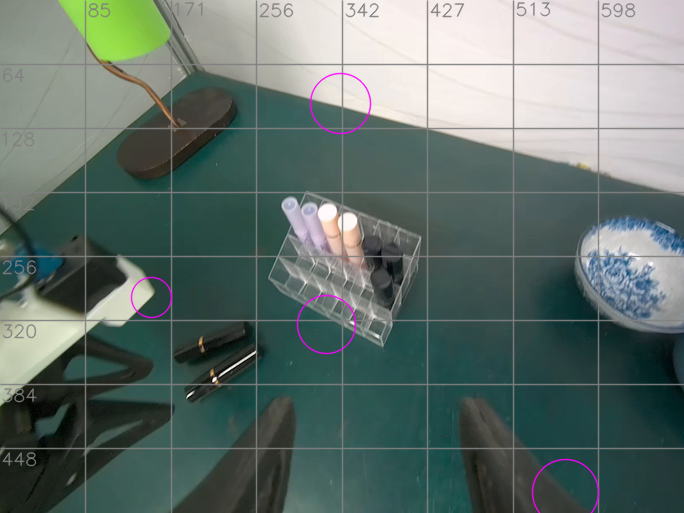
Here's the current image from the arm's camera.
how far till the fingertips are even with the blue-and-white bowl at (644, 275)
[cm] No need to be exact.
In the gripper's forward direction, the gap from the tips to the blue-and-white bowl at (644, 275) measures 20 cm.

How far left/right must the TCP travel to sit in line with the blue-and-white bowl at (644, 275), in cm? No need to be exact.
To be in line with the blue-and-white bowl at (644, 275), the fingertips should slide 29 cm right.

